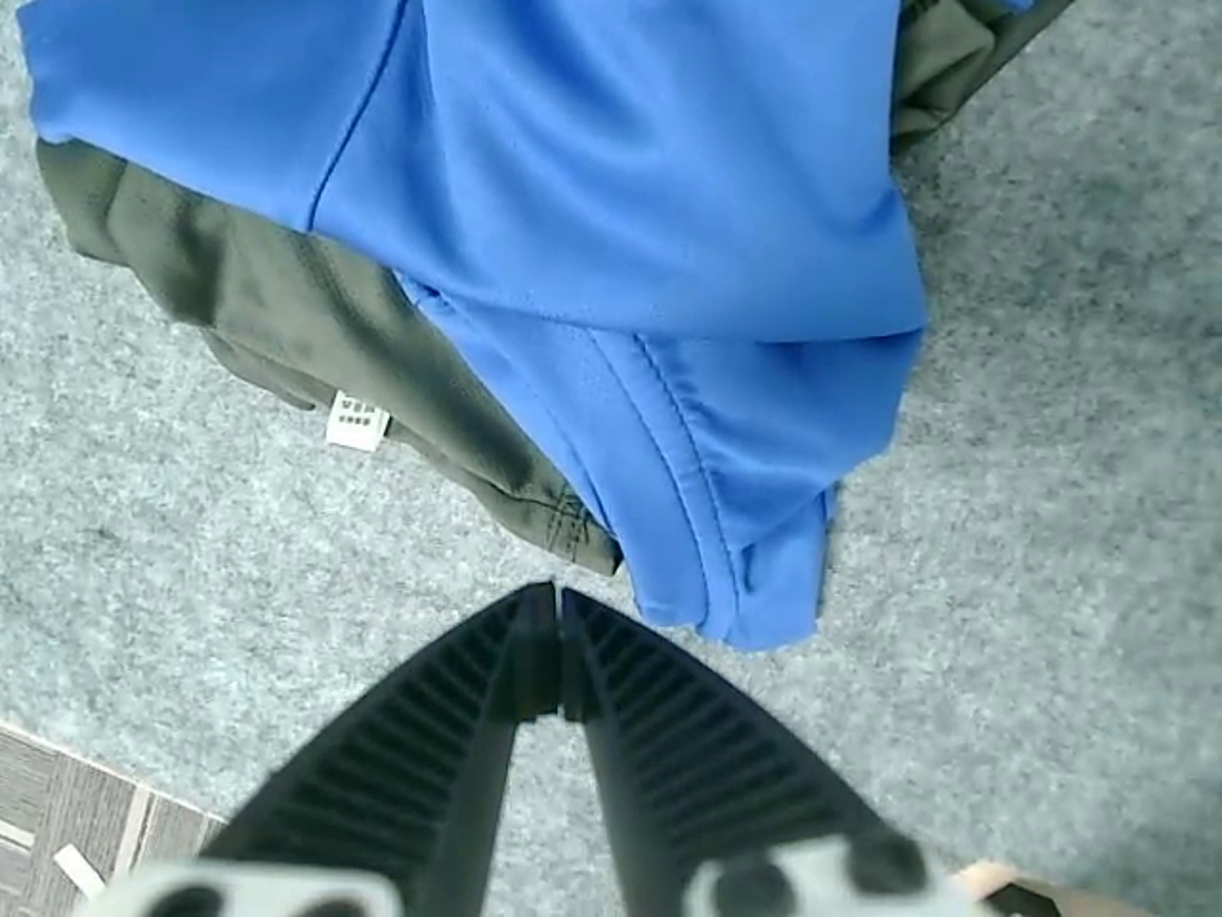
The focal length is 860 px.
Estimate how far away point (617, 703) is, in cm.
10.4
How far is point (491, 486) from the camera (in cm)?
22.6
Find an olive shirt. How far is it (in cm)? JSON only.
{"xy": [287, 316], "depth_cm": 20.1}
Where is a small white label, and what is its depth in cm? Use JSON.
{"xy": [356, 419], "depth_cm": 22.4}
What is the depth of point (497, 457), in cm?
22.0
